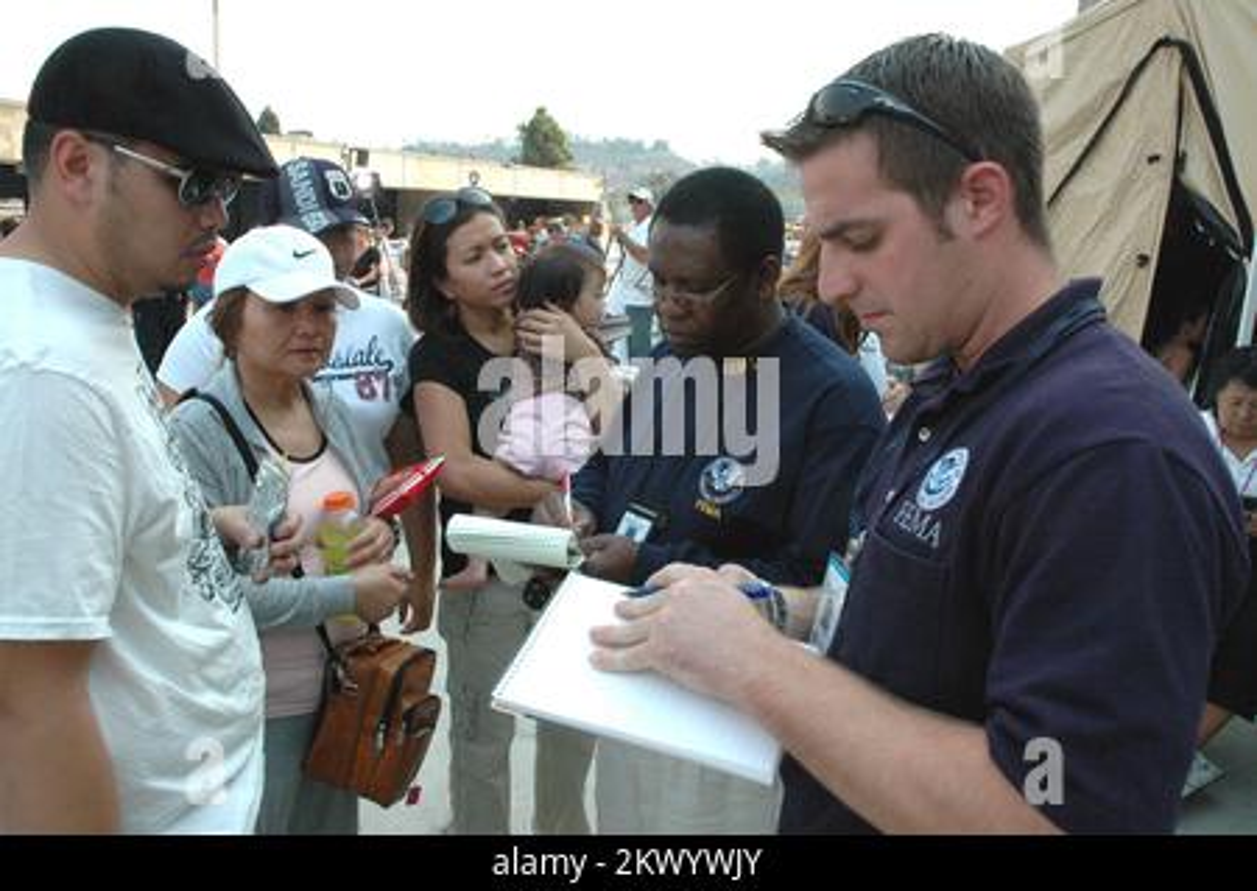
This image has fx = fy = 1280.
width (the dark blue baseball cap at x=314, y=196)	0.17 metres
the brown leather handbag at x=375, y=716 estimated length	0.22 metres
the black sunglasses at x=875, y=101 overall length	0.15 metres
